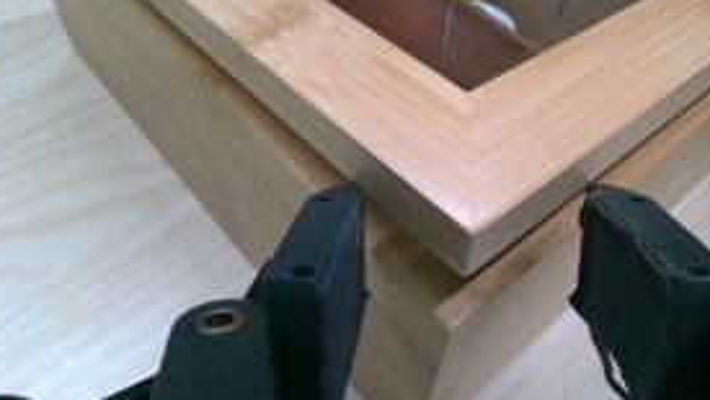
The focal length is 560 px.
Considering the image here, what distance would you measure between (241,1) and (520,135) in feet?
0.21

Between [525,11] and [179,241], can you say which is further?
[525,11]

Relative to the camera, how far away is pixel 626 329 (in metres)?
0.08

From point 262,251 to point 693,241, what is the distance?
12.7 centimetres

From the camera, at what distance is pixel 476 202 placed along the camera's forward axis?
0.265 feet

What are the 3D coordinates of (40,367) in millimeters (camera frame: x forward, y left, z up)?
(173, 89, -48)

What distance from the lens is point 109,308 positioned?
0.18 meters

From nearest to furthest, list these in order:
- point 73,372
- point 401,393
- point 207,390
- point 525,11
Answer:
1. point 207,390
2. point 401,393
3. point 73,372
4. point 525,11

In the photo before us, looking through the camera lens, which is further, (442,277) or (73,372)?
(73,372)

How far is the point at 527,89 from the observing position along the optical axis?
9.7 centimetres

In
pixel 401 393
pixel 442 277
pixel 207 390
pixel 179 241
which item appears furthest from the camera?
pixel 179 241

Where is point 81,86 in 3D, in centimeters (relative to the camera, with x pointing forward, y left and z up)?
(25.3, 11.4, 4.8)

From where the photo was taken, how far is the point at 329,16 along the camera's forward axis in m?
0.11

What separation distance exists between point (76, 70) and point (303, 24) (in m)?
0.19

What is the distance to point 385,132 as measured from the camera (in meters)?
0.09

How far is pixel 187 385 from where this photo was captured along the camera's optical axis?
6.1 centimetres

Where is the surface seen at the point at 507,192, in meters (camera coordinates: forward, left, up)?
(0.082, -0.023, 0.001)

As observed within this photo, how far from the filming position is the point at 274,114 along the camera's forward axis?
120 millimetres

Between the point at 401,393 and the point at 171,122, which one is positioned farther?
the point at 171,122

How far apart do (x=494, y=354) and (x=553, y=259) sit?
0.04 m

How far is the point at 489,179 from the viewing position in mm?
84

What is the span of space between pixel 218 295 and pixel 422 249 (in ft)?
0.36

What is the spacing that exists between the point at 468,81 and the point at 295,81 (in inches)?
3.75
